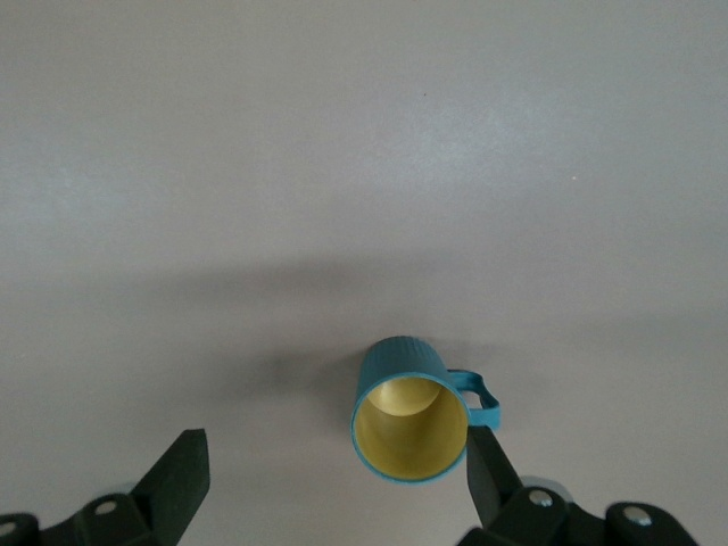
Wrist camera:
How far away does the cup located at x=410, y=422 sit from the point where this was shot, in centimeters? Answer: Approx. 37.0 cm
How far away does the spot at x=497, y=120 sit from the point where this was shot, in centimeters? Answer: Approx. 35.2 cm
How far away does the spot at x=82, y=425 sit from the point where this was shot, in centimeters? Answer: Approx. 40.1 cm
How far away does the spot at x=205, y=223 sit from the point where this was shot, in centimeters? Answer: Approx. 37.1 cm
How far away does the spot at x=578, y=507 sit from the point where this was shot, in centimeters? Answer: Approx. 10.6 cm
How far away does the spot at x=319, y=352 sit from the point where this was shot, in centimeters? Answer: Approx. 38.4 cm
